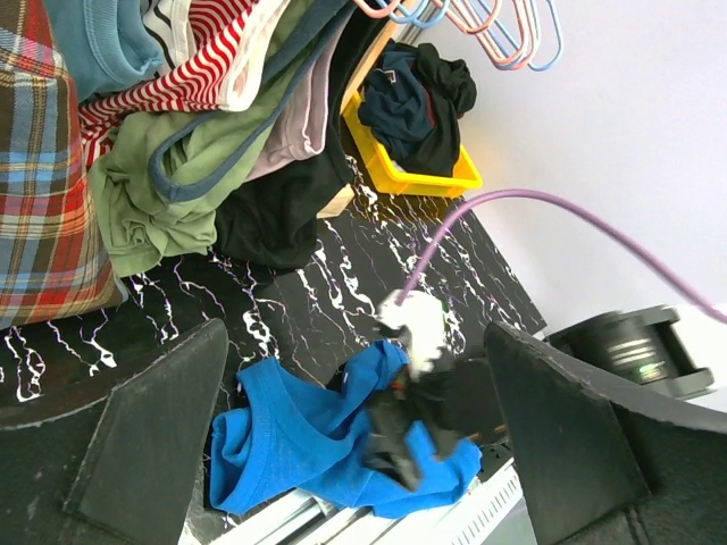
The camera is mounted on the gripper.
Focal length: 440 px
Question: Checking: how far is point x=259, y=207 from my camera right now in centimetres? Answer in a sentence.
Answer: I'd estimate 51.4 cm.

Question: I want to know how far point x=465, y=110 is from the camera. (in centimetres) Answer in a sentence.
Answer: I'd say 84.5 cm.

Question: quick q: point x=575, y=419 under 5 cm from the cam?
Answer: no

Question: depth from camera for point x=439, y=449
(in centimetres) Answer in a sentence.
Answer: It's about 39.4 cm away.

